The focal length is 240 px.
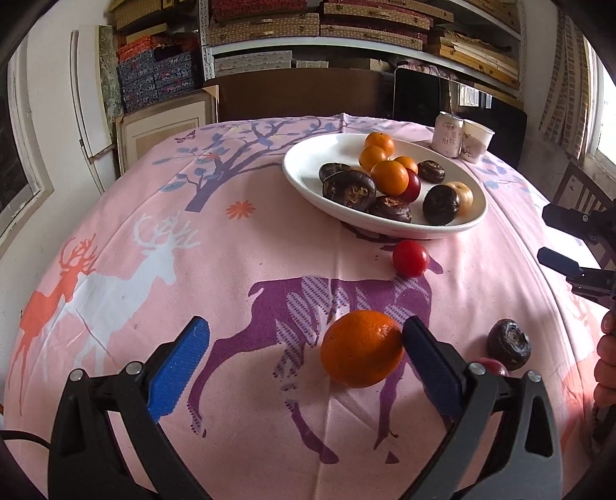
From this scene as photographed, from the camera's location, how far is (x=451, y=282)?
0.576 feet

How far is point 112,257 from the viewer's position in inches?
7.51

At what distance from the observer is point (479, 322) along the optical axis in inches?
5.72

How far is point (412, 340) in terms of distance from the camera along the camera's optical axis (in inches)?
3.75

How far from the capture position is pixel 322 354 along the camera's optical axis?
0.380ft

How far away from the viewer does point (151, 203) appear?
262 mm

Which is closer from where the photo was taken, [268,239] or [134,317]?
[134,317]

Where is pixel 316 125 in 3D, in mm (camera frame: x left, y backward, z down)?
(-26, -470, -281)

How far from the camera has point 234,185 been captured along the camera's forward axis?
0.941 feet

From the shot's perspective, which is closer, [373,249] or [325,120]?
[373,249]

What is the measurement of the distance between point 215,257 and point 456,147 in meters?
0.481

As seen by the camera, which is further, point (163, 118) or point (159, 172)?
point (163, 118)

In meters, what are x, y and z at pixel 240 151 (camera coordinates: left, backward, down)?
(0.111, -0.374, -0.176)

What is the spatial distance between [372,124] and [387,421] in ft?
1.903

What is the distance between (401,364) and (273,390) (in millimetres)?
81

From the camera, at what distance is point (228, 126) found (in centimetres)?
49.8

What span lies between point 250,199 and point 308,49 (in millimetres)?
1170
